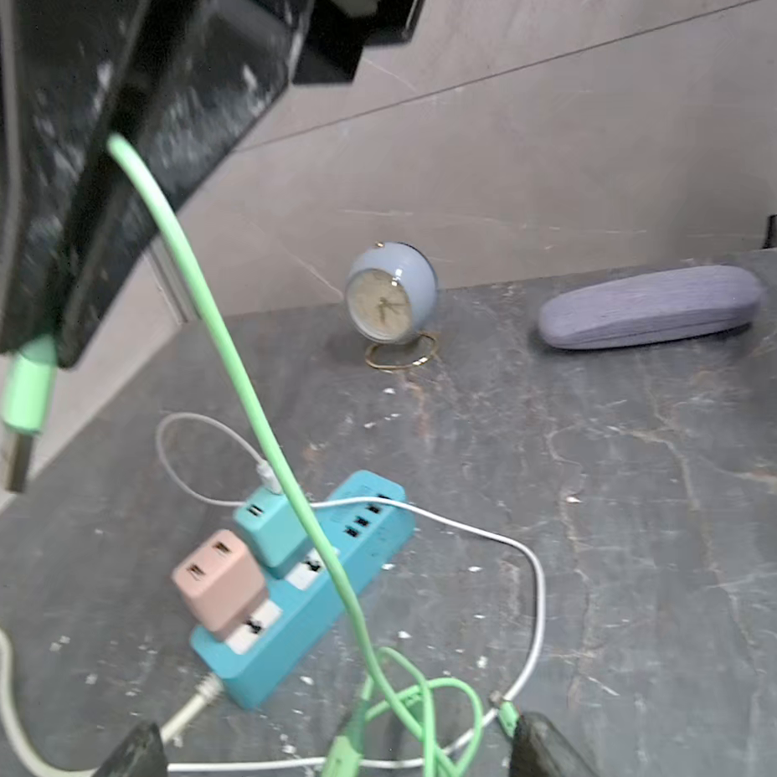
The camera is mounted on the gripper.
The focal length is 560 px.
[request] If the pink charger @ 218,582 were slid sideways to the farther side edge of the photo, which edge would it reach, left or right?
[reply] Right.
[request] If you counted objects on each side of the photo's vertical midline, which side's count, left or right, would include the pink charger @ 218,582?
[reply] Left.
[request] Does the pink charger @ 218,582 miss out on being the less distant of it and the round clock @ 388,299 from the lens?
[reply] No.
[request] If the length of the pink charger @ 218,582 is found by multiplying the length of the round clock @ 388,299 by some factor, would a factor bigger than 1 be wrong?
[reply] Yes.
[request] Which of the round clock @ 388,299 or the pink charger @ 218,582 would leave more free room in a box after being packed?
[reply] The pink charger.
